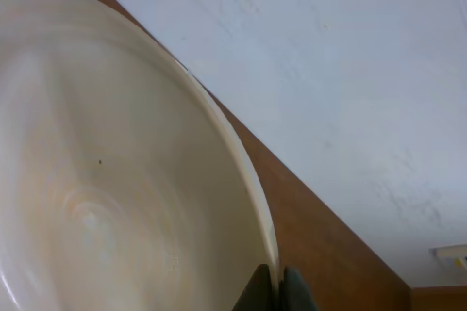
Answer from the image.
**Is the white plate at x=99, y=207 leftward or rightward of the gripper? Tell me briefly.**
I'm going with left.

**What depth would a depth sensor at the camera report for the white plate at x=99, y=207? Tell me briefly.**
Estimated at 11.5 centimetres.

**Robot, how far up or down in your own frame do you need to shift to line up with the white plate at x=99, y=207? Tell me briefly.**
1.0 centimetres up in the wrist view.

